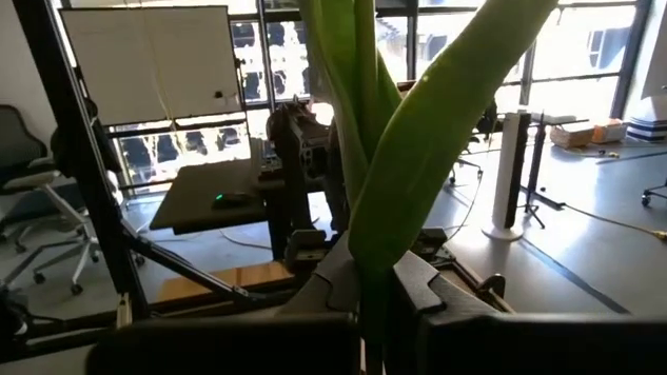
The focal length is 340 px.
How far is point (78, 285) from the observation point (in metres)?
2.31

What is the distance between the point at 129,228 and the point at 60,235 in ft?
10.27

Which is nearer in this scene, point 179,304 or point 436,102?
point 436,102

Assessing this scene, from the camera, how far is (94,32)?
274.2 cm

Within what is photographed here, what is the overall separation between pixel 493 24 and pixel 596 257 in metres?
2.87

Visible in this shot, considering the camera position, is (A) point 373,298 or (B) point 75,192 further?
(B) point 75,192

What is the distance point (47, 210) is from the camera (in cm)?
220.1

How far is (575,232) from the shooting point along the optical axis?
2.59m

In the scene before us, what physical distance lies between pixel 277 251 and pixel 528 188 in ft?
9.28

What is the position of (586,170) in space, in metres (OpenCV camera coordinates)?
(2.803, -0.192, 3.691)

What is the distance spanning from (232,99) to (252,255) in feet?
4.99

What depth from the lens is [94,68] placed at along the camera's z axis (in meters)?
2.80

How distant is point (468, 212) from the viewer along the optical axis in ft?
9.88

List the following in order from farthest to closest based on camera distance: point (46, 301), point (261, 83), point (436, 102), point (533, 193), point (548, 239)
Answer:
point (261, 83) → point (533, 193) → point (548, 239) → point (46, 301) → point (436, 102)

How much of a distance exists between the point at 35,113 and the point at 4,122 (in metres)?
0.22

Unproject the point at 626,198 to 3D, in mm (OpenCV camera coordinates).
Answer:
(2667, 101, 3020)

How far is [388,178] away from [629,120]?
5948 millimetres

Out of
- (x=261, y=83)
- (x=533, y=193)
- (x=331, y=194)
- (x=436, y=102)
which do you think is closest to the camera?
(x=436, y=102)

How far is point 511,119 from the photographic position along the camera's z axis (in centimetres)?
237.4

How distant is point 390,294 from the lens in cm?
7.7

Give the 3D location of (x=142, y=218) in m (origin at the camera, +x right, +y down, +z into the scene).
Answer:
(-1.776, 0.290, 3.193)

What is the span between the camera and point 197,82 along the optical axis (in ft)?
10.02

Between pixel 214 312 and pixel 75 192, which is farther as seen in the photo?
pixel 75 192
